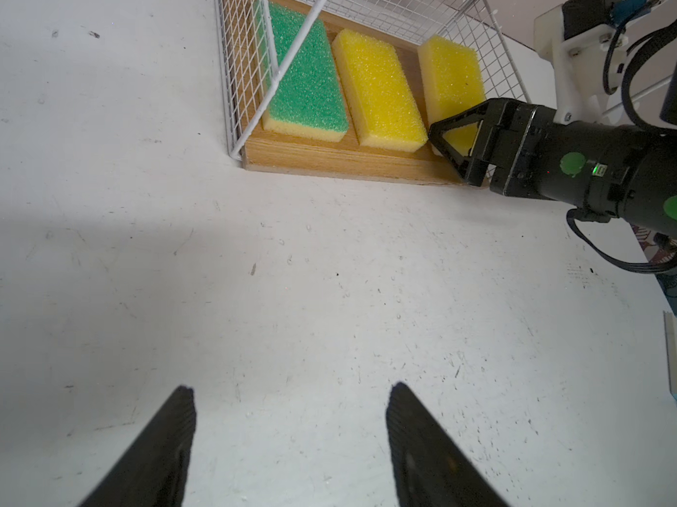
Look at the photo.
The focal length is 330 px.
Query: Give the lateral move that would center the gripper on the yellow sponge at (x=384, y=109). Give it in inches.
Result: 3.5 in right
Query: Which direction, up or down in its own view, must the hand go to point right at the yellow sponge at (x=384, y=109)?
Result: up
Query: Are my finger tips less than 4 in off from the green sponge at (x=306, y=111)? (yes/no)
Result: no
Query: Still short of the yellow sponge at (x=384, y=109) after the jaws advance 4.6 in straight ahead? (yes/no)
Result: yes
